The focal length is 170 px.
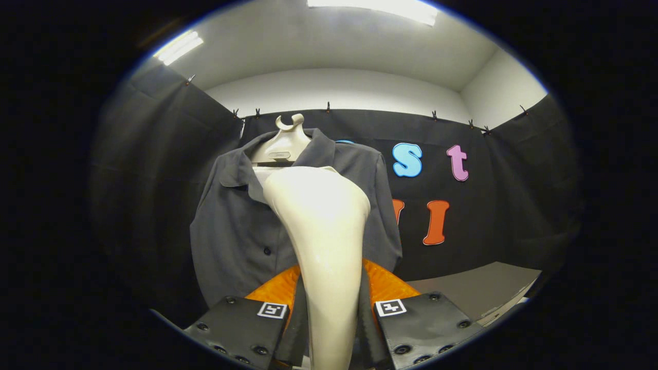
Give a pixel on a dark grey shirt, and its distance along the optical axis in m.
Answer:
[231,230], 0.283 m

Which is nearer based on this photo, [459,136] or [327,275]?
[327,275]

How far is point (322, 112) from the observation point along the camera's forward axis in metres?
1.170

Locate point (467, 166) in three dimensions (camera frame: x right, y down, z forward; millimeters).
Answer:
(995, -220, 960)

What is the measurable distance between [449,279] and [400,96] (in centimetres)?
209.3

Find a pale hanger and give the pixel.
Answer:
(282, 146)

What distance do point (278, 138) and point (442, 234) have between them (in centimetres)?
110.9

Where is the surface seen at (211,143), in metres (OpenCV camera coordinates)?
(-0.785, -0.355, 0.815)

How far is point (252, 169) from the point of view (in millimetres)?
308

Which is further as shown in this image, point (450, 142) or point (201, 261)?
point (450, 142)

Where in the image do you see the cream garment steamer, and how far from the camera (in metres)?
(324, 241), 0.106 metres

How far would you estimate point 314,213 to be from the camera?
11.4cm

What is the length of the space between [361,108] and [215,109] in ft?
3.680

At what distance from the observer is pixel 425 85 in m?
1.673

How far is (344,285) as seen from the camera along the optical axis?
0.090 m

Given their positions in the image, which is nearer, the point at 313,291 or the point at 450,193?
the point at 313,291

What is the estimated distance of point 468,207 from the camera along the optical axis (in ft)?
2.998

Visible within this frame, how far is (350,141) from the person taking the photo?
3.553 feet

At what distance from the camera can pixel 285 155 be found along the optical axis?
1.051 ft

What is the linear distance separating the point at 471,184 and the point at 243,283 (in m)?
1.391
